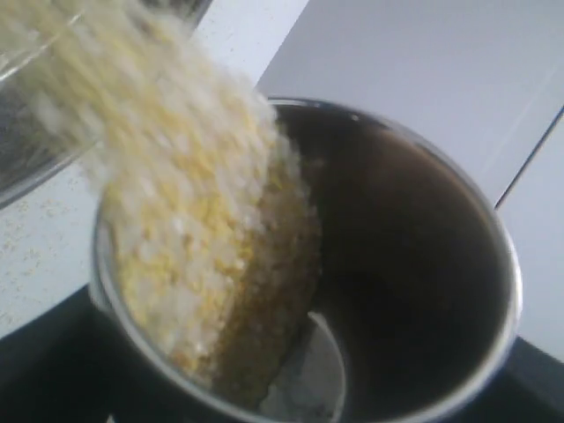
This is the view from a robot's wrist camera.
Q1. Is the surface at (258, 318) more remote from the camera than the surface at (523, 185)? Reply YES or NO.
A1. NO

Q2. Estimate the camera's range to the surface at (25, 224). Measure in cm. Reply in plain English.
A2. The camera depth at the surface at (25, 224) is 24.0 cm.

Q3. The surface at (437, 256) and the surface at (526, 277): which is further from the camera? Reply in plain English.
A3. Comparing the surface at (437, 256) with the surface at (526, 277), the object at greater depth is the surface at (526, 277).

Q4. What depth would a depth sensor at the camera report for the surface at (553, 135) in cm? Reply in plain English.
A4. The range from the camera to the surface at (553, 135) is 76.1 cm.

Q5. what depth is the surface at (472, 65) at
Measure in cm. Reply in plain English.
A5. Looking through the camera, the surface at (472, 65) is about 76.7 cm away.

